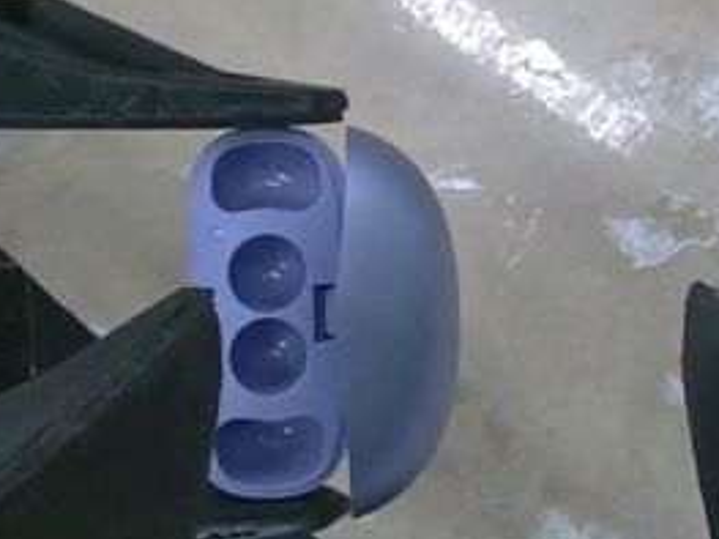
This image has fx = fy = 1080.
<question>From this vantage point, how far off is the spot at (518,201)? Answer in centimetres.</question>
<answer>35.4 centimetres</answer>
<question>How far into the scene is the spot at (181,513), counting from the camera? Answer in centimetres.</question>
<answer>12.8 centimetres</answer>
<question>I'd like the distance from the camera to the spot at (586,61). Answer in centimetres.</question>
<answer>35.2 centimetres</answer>
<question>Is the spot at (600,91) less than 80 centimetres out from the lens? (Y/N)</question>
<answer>Y</answer>
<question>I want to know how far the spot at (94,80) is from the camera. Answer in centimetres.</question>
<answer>17.3 centimetres</answer>
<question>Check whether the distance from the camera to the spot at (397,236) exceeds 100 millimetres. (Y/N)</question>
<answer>Y</answer>
